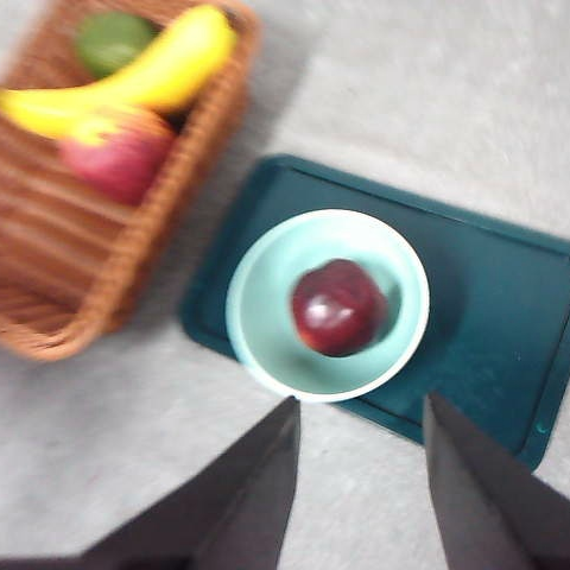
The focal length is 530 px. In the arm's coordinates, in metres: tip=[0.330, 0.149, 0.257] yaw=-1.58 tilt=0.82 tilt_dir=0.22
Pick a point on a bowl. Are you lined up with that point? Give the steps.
Bowl: at (255, 333)
Spot straight below the gripper: (442, 484)
Gap right in the picture: about -0.107 m
Gap up in the picture: about 0.084 m
Picture right, in the arm's axes = (cos(yaw), sin(yaw)) = (cos(-1.58), sin(-1.58)) = (-0.009, -1.000)
Picture up, in the arm's axes = (-sin(yaw), cos(yaw)) = (1.000, -0.009)
Move = gap right * picture right + gap up * picture up = -0.107 * (-0.009, -1.000) + 0.084 * (1.000, -0.009) = (0.085, 0.106) m
Goal = tip + move = (0.330, 0.149) + (0.085, 0.106) = (0.415, 0.255) m
Length of the move = sqrt(0.085^2 + 0.106^2) = 0.136 m
Lined up (within 0.02 m)? 0.136 >= 0.02, so no
